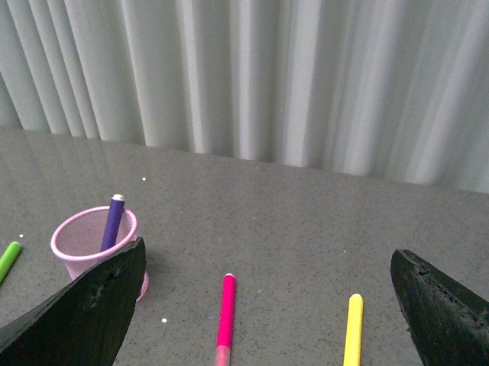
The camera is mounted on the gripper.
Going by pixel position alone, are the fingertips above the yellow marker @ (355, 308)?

yes

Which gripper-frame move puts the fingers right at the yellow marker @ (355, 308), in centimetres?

12.0 cm to the right, 22.6 cm down, 15.6 cm forward

